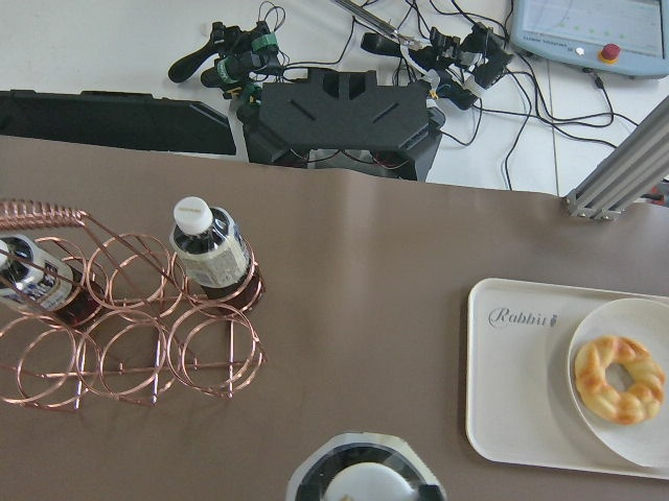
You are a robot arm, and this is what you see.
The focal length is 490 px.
Could you check which is nearer to the camera, pixel column 290, row 150 or pixel column 69, row 334?
Pixel column 69, row 334.
Give me the depth of pixel column 236, row 330. (in inches)
23.6 inches.
Can you tell me whether pixel column 541, row 435 or pixel column 353, row 138 is closer to the camera?
Pixel column 541, row 435.
Camera distance of pixel column 414, row 232, in inches?
26.0 inches.
What depth would a depth sensor at the camera report for pixel column 250, row 227, in inches?
25.7 inches.
